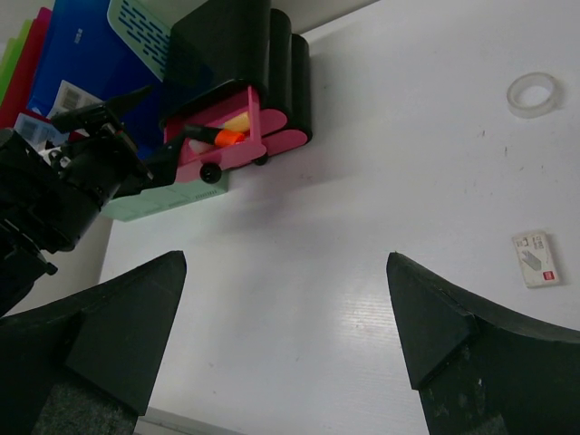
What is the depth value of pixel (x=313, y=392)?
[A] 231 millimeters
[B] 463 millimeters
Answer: [B] 463 millimeters
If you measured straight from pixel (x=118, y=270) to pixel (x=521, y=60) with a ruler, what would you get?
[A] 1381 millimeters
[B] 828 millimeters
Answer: [B] 828 millimeters
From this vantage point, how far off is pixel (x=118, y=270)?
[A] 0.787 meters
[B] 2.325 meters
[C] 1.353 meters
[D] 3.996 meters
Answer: [A] 0.787 meters
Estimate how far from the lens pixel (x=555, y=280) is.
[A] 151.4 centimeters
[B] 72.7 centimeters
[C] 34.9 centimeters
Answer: [C] 34.9 centimeters
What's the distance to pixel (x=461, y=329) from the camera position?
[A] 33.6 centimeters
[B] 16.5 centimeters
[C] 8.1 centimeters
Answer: [C] 8.1 centimeters
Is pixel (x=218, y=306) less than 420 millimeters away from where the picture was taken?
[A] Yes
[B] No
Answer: [B] No
